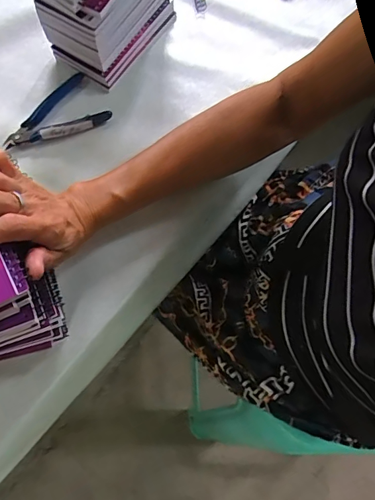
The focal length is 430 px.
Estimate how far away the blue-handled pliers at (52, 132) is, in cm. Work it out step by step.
Edges: (4, 142), (82, 82)
Actual span across the view ≈ 10.8 cm
Span in the image = √((82 − 4)² + (142 − 82)²) = 98 px
Depth = focal length × actual span / span in the image = 430 × 10.8 / 98 = 47.4 cm
